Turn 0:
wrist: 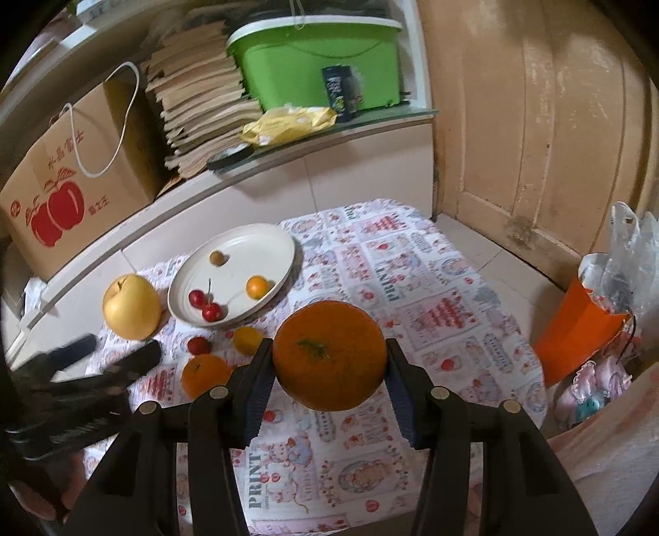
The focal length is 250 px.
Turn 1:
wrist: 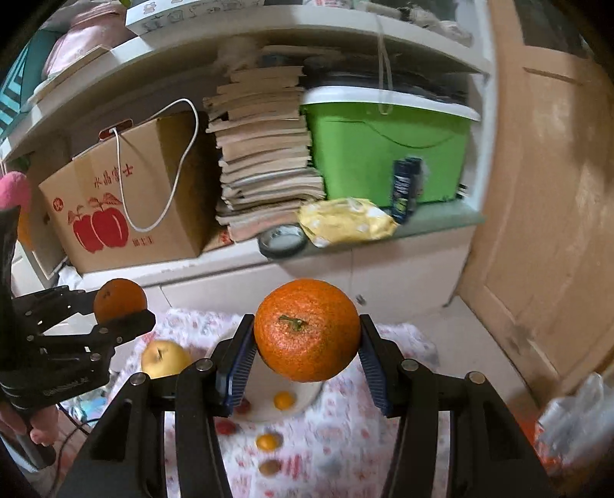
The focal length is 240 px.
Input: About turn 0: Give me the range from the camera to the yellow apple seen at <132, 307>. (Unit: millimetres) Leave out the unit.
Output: 246
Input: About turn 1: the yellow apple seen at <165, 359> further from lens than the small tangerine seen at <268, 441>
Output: yes
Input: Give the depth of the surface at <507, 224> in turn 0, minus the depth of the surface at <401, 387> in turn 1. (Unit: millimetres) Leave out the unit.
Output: 640
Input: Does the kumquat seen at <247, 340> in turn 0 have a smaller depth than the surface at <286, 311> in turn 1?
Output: no
